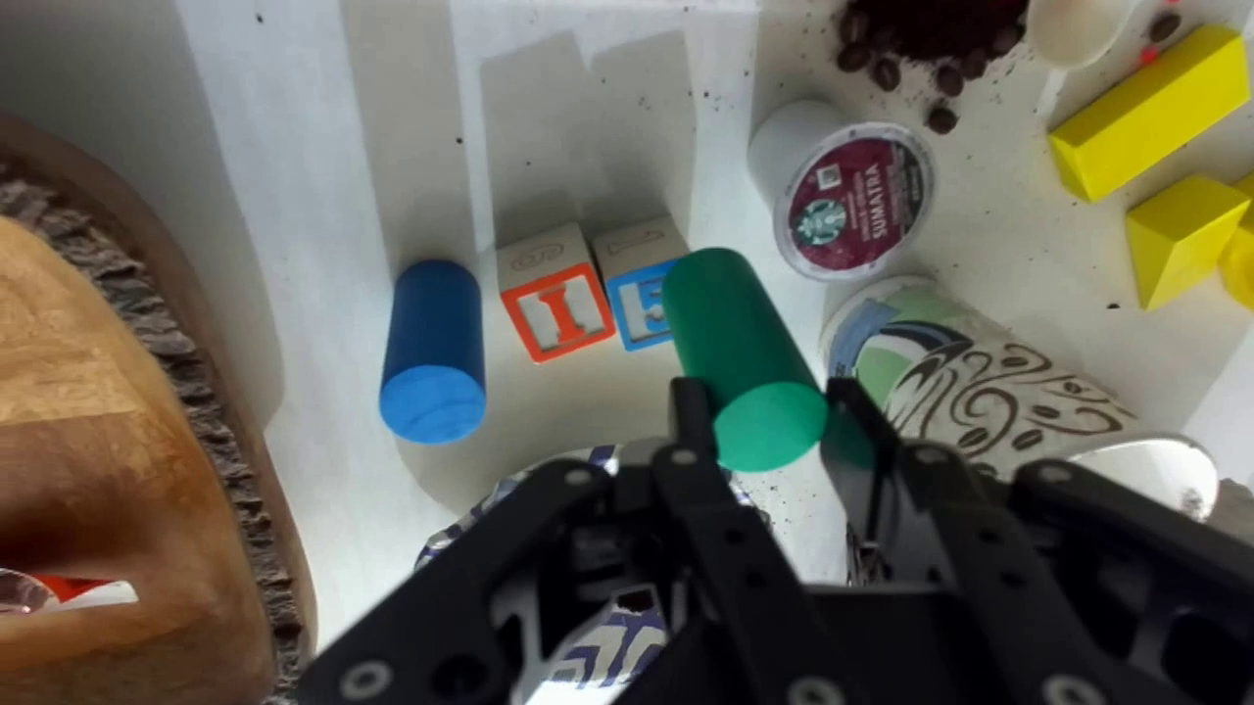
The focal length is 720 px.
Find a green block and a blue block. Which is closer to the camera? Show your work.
Green block: pixel (738, 344), depth ≈ 16.6 cm
Blue block: pixel (431, 353), depth ≈ 19.7 cm
Comparison: 16.6 < 19.7
Closer: green block
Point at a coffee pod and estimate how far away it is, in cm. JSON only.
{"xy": [852, 200], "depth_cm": 20.4}
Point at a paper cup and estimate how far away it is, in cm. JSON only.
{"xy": [1009, 382], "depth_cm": 21.2}
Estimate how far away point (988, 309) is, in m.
0.30
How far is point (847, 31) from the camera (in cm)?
22.1
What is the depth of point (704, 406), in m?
0.15
